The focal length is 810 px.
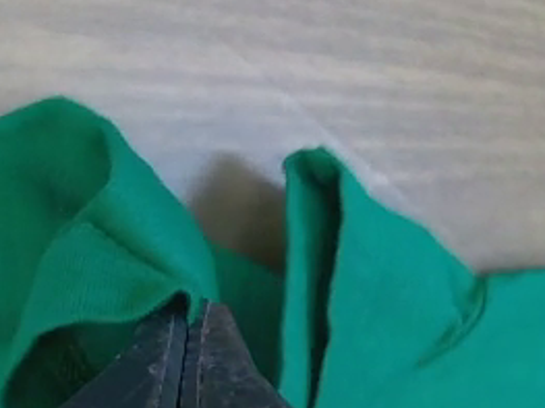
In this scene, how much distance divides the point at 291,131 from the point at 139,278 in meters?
0.093

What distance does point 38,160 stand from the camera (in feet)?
0.641

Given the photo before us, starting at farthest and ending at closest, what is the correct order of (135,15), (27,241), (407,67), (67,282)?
(407,67)
(135,15)
(27,241)
(67,282)

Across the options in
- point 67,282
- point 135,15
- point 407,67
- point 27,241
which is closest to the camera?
point 67,282

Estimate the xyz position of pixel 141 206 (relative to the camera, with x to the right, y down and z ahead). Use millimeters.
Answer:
(-28, 0, 170)

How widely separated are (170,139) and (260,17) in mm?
44

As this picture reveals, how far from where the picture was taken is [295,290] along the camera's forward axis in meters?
0.214

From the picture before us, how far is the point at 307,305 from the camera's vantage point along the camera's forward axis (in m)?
0.219

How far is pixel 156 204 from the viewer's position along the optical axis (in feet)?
0.583

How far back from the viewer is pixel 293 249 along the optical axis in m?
0.214

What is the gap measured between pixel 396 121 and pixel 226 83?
55 mm

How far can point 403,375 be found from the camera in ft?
0.801

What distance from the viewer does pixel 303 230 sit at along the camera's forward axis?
0.218m

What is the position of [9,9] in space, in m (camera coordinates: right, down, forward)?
(-0.067, -0.049, 0.202)

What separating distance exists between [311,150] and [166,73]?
44mm

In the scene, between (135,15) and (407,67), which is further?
(407,67)

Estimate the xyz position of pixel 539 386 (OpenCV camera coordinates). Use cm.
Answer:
(8.6, 5.9, 26.6)

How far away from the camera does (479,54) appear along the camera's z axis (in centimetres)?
26.1

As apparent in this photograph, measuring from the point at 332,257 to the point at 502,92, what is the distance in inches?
3.37

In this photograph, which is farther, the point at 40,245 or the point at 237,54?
the point at 237,54

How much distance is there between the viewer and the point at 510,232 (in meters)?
0.265

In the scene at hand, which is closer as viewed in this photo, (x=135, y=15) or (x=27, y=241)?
(x=27, y=241)

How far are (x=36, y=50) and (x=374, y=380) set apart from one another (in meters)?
0.132
